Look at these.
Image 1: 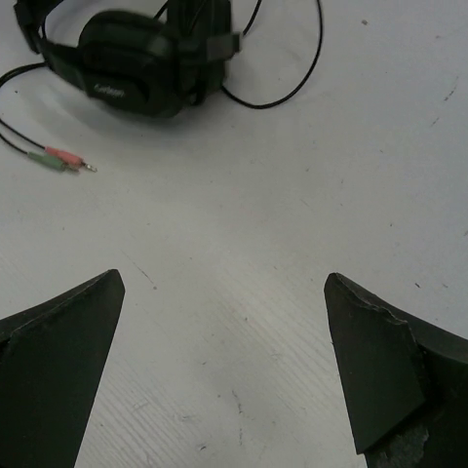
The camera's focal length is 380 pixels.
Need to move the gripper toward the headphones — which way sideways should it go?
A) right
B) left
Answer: B) left
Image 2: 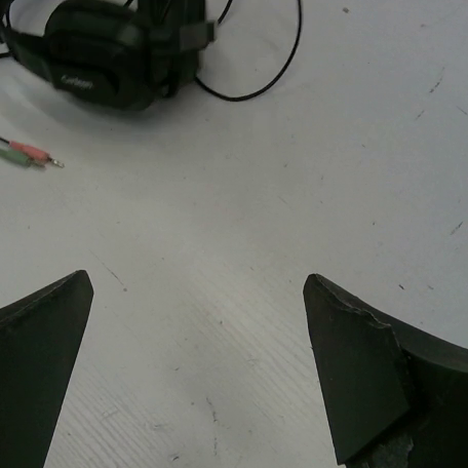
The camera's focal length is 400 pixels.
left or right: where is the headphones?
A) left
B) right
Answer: A) left
